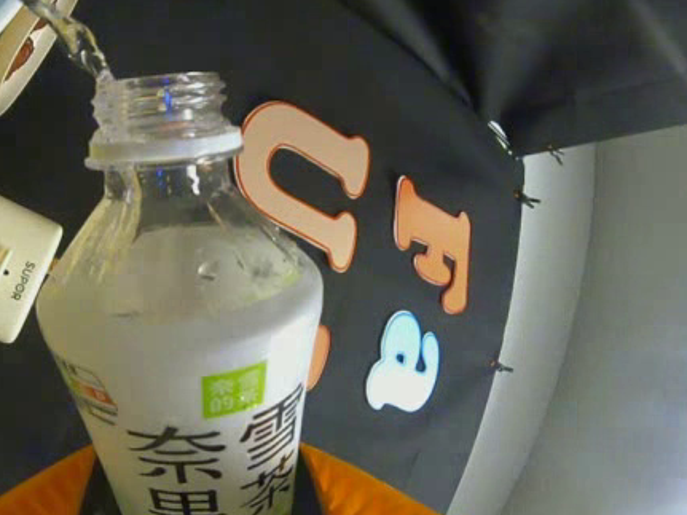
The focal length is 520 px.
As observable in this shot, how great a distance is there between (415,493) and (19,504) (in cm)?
130.0

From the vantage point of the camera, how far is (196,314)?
8.0 cm

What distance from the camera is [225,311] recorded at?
82 mm

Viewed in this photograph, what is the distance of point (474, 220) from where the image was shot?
60.41 inches

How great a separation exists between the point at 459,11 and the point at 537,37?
26.4 cm

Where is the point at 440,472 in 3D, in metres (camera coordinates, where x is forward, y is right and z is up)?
(1.302, 0.296, -0.660)

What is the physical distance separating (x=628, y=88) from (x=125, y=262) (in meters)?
1.84

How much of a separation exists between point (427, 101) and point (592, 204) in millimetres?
2658

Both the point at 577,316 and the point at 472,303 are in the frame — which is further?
the point at 577,316

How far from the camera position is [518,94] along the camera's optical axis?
5.292ft

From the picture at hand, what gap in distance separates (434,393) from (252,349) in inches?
50.25

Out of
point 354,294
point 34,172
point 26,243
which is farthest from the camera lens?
point 354,294

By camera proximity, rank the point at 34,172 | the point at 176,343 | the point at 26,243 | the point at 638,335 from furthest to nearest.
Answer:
the point at 638,335
the point at 34,172
the point at 26,243
the point at 176,343

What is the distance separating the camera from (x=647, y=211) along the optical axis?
123.27 inches

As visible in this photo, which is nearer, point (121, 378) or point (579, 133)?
point (121, 378)

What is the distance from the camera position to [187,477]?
3.67 inches

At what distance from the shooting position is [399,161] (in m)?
1.26

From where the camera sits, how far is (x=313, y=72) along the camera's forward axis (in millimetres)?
1079

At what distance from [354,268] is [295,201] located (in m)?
0.21

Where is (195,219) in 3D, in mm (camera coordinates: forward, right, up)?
(89, -26, 8)

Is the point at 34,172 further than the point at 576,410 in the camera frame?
No

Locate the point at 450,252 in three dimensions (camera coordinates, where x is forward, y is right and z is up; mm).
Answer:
(1391, 290, 12)

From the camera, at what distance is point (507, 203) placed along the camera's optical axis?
69.77 inches
